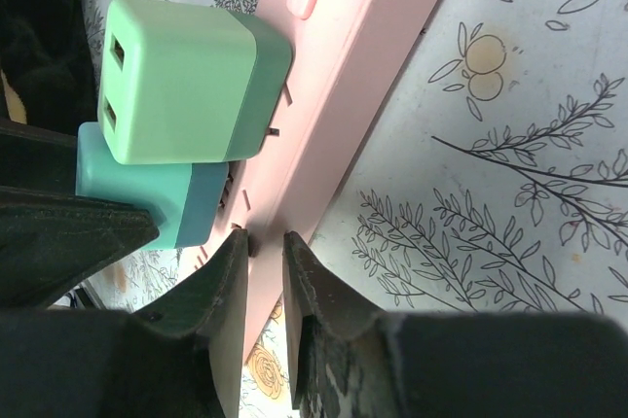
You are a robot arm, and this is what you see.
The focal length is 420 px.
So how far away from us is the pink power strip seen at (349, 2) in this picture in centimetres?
10.1 cm
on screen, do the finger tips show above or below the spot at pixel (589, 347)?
Above
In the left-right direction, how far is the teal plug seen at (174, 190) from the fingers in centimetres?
Left 2.9 cm
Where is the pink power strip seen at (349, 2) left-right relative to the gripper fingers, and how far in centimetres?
Right 2.0 cm
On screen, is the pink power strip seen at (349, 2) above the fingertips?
Yes
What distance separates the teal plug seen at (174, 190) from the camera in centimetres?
13.3 cm
